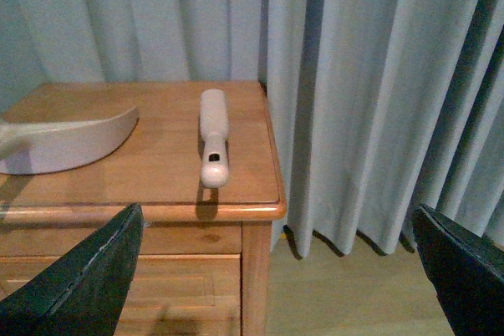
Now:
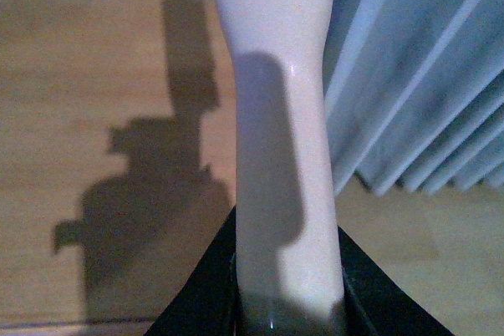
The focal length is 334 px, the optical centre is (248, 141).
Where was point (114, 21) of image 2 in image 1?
[167, 93]
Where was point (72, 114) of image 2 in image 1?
[141, 131]
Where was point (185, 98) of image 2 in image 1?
hidden
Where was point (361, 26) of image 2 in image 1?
[323, 81]
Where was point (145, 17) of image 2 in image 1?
[187, 90]
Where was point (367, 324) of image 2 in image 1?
on the gripper
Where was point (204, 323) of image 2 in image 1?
on the gripper
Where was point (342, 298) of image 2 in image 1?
on the gripper
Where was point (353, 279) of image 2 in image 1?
on the gripper
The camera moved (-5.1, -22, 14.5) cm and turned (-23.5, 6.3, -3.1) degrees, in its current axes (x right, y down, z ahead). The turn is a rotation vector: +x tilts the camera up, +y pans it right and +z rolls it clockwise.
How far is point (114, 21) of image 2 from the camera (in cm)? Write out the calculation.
Match in image 1: (167, 93)
Lens distortion: small
Without the rotation = (167, 93) rotated by (23.5, -6.3, 3.1) degrees = (116, -77)
Parallax in y = -77 - 21 = -98 px
Pixels from centre = -77 - 141 = -218 px
Depth = (focal length × move down - pixels from centre × move ahead) / parallax = (334 × (-22) - (-218) × 14.5) / (-98) = (-7348 - (-3161)) / (-98) = -4187 / (-98) = 42.7 cm
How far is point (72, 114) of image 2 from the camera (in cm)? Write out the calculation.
Match in image 1: (141, 131)
Lens distortion: small
Without the rotation = (141, 131) rotated by (23.5, -6.3, 3.1) degrees = (89, -29)
Parallax in y = -29 - 114 = -143 px
Pixels from centre = -29 - 141 = -170 px
Depth = (focal length × move down - pixels from centre × move ahead) / parallax = (334 × (-22) - (-170) × 14.5) / (-143) = (-7348 - (-2465)) / (-143) = -4883 / (-143) = 34.1 cm
